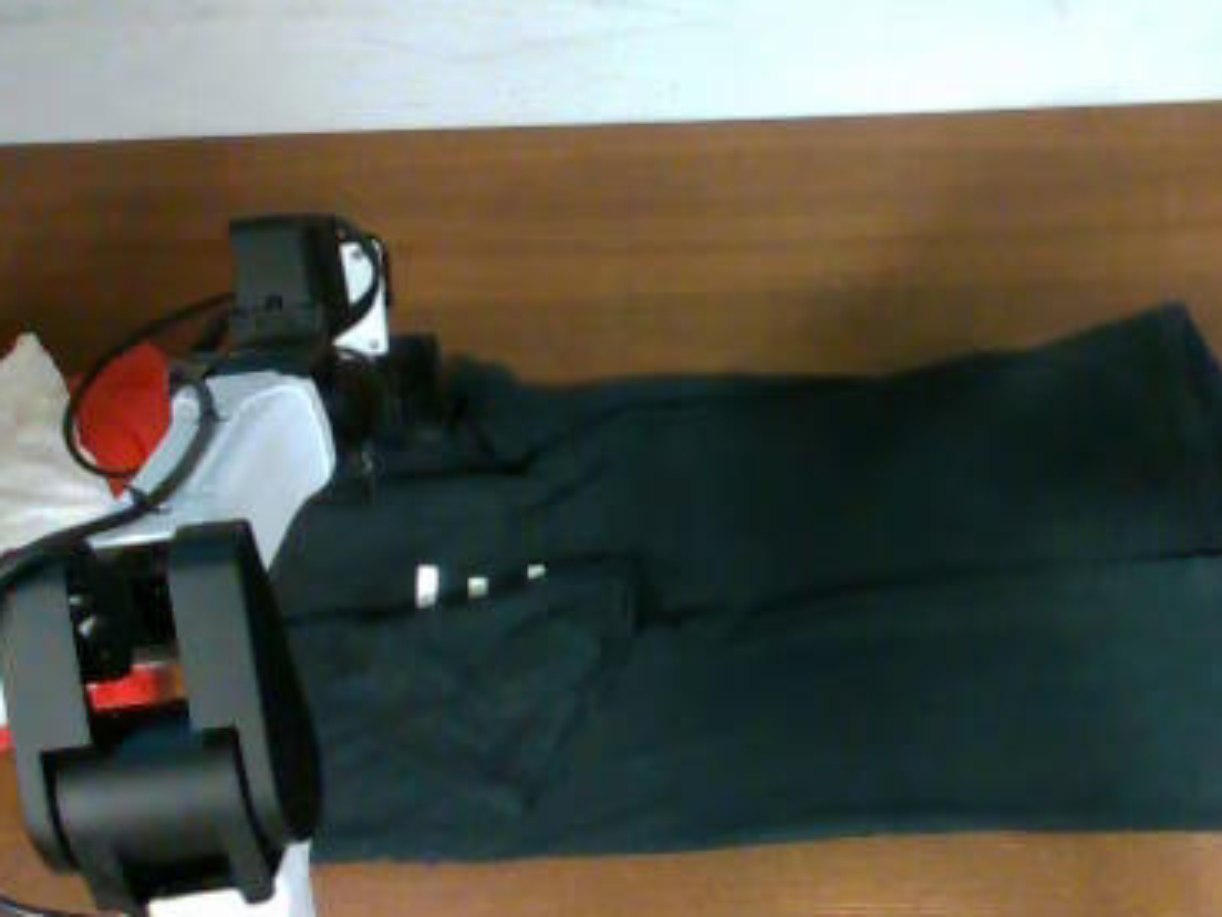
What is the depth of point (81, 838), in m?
0.552
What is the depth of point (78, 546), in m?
0.560
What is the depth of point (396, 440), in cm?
92.4
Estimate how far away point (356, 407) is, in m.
0.774
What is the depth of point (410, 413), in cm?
92.2
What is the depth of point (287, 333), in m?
0.793
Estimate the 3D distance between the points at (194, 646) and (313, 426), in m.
0.194
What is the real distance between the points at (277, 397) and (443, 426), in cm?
23.0
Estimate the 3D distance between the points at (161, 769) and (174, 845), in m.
0.030
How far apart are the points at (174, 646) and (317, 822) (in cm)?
8.8
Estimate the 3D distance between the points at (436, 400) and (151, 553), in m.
0.367
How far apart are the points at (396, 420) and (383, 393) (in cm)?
4.3
